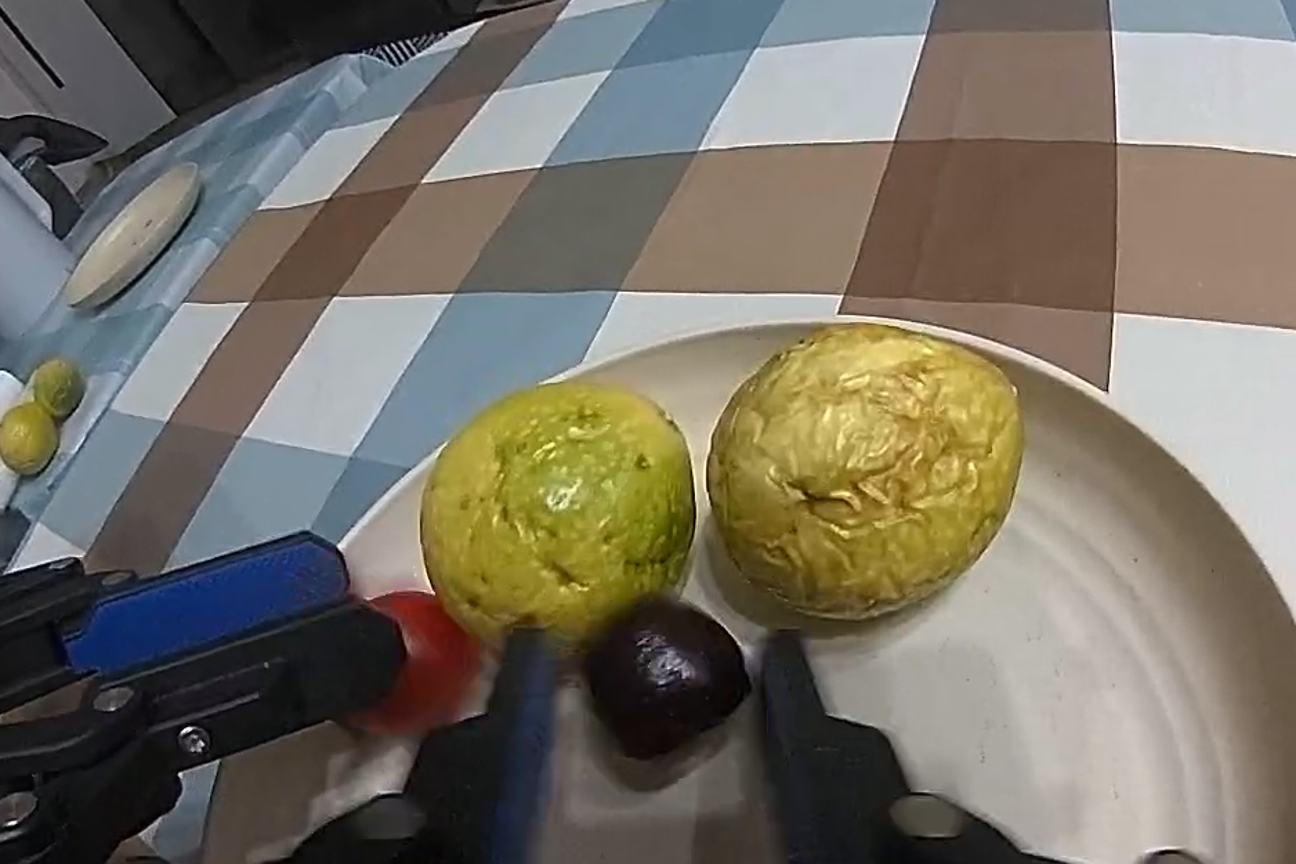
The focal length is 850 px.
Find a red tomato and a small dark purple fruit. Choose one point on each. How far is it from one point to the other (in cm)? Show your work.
Red tomato: pixel (426, 664), depth ~ 15.4 cm
Small dark purple fruit: pixel (666, 678), depth ~ 12.7 cm
Difference across the image ~ 4.5 cm
Depth difference = 15.4 - 12.7 = 2.7 cm
Total distance = sqrt(difference across the image**2 + depth difference**2) = sqrt(4.5**2 + 2.7**2) = 5.2 cm
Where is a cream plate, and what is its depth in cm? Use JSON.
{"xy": [1165, 740], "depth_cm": 11.3}
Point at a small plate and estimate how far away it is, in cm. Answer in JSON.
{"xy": [131, 217], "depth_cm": 79.7}
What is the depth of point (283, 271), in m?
0.350
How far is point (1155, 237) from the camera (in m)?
0.177
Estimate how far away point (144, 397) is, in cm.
34.4
